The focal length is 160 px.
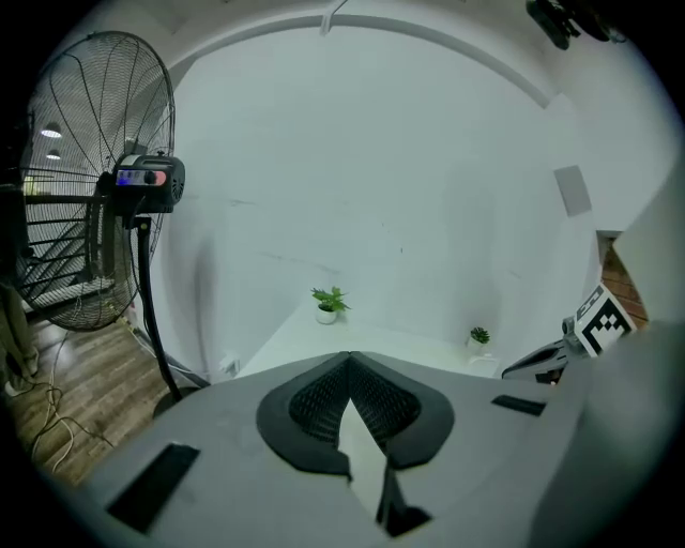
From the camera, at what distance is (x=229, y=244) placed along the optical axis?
0.476 metres

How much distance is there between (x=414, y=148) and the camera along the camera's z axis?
38.6 centimetres

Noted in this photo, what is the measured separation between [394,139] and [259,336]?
2.581ft

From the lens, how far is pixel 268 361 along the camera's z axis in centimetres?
25.0

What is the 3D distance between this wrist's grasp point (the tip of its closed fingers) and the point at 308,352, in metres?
0.238

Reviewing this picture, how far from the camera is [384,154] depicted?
15.67 inches

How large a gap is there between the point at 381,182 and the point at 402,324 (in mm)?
436

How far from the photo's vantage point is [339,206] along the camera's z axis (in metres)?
0.437

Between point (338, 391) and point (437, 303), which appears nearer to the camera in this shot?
point (338, 391)

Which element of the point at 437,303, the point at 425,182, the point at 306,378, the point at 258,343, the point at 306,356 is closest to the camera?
the point at 306,378

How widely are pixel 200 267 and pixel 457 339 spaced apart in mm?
986

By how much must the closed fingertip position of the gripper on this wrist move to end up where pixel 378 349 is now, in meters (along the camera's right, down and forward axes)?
(0.078, 0.135, 0.268)

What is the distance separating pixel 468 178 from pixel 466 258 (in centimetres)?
25.6

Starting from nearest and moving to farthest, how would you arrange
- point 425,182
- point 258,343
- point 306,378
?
point 306,378 < point 425,182 < point 258,343

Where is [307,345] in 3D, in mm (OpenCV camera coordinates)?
(-78, 153, 328)

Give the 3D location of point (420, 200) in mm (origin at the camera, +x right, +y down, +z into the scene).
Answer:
(219, -213, 418)

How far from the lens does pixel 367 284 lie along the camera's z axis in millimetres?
471

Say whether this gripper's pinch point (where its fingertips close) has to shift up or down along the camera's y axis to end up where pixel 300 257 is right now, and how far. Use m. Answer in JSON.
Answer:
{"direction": "up", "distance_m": 0.104}

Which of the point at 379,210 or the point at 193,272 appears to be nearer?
the point at 379,210

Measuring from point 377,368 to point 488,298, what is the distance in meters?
0.607

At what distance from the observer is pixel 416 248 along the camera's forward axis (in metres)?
0.444

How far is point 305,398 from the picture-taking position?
0.062 meters

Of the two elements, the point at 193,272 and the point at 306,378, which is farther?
the point at 193,272

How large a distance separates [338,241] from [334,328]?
242 mm

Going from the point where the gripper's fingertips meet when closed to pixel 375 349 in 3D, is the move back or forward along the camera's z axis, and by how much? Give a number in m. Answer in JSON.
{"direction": "forward", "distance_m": 0.265}

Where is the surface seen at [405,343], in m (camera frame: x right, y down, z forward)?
(0.176, 0.199, 0.430)

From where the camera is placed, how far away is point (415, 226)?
43.2cm
